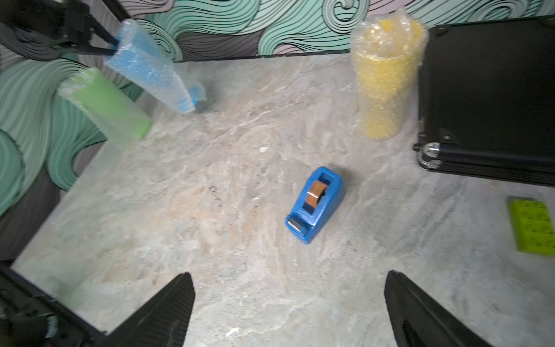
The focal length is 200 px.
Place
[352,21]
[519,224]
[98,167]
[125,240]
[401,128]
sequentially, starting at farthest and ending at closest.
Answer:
1. [98,167]
2. [352,21]
3. [125,240]
4. [401,128]
5. [519,224]

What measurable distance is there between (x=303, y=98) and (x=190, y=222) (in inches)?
14.64

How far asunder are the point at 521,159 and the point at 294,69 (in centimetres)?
48.2

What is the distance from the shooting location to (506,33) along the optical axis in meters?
0.34

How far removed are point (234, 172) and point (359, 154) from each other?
0.27 meters

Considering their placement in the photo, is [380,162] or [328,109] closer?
[380,162]

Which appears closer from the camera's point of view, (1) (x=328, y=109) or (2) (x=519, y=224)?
(2) (x=519, y=224)

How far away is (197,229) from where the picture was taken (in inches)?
16.30

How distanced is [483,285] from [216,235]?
41.9 cm

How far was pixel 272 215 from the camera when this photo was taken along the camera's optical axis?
0.38 m

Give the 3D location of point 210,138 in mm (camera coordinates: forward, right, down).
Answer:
(522, -171, -84)

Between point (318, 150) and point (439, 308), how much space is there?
0.36 m

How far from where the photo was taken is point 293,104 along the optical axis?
497 millimetres

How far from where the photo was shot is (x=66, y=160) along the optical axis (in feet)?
2.10

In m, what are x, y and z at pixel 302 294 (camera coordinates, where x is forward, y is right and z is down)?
(0.315, 0.039, 0.176)

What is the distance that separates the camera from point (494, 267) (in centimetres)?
26.3

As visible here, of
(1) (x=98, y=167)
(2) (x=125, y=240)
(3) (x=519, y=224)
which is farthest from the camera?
(1) (x=98, y=167)

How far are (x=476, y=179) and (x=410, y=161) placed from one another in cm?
9.6

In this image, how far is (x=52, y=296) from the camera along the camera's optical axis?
44.5cm

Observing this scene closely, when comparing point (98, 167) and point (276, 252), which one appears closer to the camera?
point (276, 252)

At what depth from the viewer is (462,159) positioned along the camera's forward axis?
0.918 ft

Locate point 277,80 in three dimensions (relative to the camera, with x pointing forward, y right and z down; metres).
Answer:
(0.556, 0.002, -0.242)

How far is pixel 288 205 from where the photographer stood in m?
0.38
